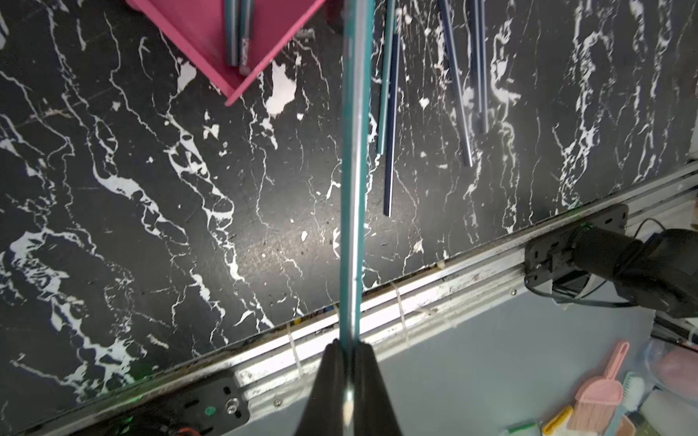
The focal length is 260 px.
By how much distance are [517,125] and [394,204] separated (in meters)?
0.180

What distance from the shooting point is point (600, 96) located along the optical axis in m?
0.342

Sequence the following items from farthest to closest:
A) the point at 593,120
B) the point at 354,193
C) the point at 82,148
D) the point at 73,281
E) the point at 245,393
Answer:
the point at 593,120 → the point at 245,393 → the point at 73,281 → the point at 82,148 → the point at 354,193

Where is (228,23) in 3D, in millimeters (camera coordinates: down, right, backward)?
(-105, -70, -149)

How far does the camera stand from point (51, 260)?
218 millimetres

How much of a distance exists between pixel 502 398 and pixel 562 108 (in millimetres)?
435

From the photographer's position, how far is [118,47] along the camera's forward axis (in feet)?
0.628

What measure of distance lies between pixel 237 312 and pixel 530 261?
0.389 meters

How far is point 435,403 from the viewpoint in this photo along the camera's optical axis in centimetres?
40.9

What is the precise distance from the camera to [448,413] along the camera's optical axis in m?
0.425

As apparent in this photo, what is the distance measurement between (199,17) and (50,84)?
0.456ft

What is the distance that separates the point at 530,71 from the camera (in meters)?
0.300

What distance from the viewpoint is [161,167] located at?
0.222 m

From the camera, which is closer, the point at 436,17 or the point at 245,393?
the point at 436,17

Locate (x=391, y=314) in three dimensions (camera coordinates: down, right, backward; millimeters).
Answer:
(115, 53, -340)

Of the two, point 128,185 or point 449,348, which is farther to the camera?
point 449,348

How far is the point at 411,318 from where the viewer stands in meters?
0.351

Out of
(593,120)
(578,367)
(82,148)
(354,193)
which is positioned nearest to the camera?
(354,193)

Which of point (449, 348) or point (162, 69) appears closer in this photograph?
point (162, 69)

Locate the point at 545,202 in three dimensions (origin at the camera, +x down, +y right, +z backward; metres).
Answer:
(-0.021, 0.275, -0.367)

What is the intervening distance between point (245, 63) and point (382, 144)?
0.148 meters

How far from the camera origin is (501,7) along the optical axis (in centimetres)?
26.8

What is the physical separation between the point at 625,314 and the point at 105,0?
82.7 cm
